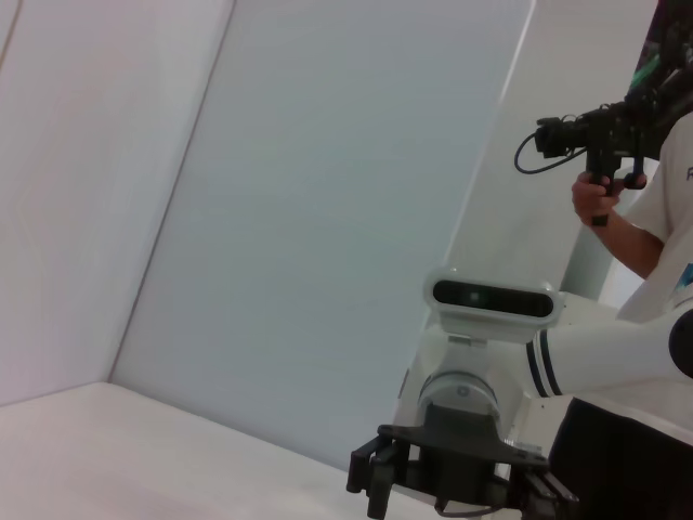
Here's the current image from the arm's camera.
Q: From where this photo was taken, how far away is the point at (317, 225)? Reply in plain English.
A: The point at (317, 225) sits 88.6 cm from the camera.
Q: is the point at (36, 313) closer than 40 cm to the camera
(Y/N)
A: N.
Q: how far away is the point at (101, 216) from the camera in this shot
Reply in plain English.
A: From where the picture was taken, the point at (101, 216) is about 75.3 cm away.
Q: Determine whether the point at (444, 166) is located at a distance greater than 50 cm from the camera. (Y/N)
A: Y.
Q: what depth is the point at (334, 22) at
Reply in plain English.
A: From the viewpoint of this photo, the point at (334, 22) is 87.9 cm away.
